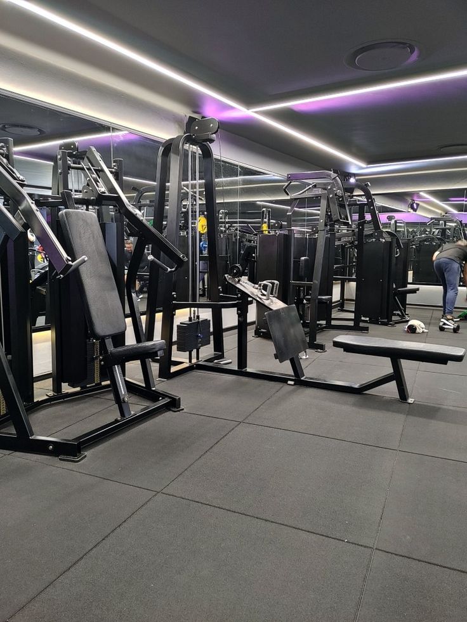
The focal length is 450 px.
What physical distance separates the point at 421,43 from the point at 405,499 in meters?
3.61

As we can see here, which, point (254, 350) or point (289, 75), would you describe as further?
point (254, 350)

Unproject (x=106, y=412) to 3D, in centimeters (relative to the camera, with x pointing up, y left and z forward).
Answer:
(-75, 93, 329)

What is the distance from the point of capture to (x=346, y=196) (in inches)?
240

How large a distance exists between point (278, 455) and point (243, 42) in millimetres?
3339

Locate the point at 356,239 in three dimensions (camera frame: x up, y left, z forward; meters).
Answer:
(1.23, -2.10, 7.64)

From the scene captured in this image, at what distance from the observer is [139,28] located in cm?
358

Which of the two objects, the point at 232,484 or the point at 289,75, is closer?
the point at 232,484

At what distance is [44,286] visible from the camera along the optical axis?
4.01m

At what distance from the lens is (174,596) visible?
4.98 feet

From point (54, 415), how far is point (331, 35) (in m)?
3.66

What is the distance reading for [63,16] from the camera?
3.39 metres

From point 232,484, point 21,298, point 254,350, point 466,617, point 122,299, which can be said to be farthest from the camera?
point 254,350

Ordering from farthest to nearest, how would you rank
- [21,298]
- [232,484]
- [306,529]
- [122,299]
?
[122,299]
[21,298]
[232,484]
[306,529]

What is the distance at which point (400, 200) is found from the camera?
33.0 feet

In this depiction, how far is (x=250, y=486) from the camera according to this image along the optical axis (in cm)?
224

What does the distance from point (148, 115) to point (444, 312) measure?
534cm

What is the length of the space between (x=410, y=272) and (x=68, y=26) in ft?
27.9

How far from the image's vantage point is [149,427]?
9.83ft

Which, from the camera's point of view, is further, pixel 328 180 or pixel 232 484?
pixel 328 180

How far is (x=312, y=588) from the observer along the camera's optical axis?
5.11ft

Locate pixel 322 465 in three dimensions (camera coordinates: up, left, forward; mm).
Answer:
(-852, -493, 2471)

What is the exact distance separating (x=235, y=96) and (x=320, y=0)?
2.16 metres
